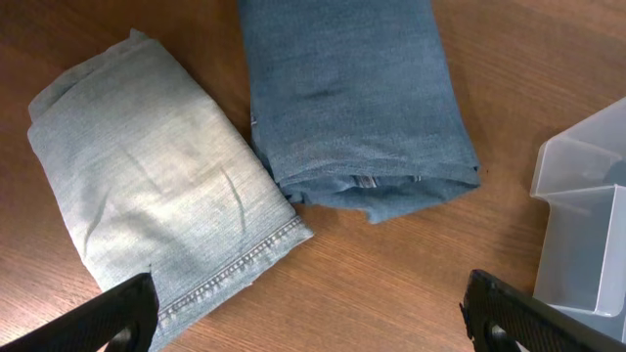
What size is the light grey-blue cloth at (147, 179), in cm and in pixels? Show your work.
Real size ≈ 24.2 cm
Endpoints: (67, 70), (231, 295)
Size in the image = √((231 − 67)² + (295 − 70)²) = 278 px
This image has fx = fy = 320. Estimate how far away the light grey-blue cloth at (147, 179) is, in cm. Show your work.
Depth = focal length × real size / size in the image = 320 × 24.2 / 278 = 27.9 cm
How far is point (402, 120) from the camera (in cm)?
27.0
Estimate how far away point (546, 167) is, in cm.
30.1
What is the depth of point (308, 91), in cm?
27.3
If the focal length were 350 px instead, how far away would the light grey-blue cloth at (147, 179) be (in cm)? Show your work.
Depth = focal length × real size / size in the image = 350 × 24.2 / 278 = 30.5 cm
